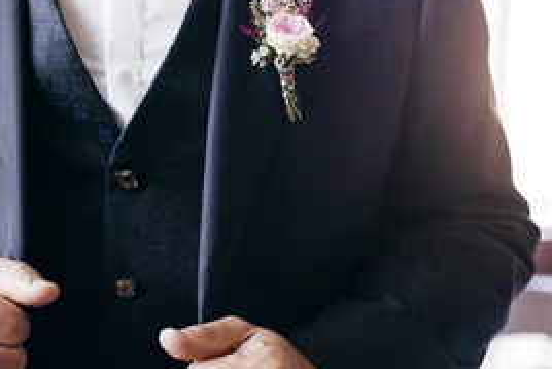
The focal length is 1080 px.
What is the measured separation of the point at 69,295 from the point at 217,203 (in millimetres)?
171

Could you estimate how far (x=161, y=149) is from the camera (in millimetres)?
961

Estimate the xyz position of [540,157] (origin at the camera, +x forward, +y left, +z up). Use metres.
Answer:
(4.90, -1.15, 0.12)

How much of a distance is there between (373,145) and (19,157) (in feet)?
1.07

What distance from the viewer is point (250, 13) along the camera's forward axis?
98cm

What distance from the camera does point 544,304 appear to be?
4.87 meters

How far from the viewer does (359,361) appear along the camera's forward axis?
35.8 inches

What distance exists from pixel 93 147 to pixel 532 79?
402cm

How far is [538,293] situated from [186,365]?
4101mm

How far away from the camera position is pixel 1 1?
0.96 meters

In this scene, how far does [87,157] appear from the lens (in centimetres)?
97

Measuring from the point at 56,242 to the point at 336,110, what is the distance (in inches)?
11.1

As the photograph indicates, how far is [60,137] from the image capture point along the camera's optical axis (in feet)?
3.18

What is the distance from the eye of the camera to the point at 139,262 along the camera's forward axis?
969 mm

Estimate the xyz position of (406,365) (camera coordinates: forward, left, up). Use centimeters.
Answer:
(94, -11, -16)

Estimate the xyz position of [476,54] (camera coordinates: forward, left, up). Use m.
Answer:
(1.07, -0.19, 0.12)

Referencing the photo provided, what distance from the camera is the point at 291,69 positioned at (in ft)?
3.18

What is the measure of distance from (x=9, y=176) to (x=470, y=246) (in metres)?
0.42
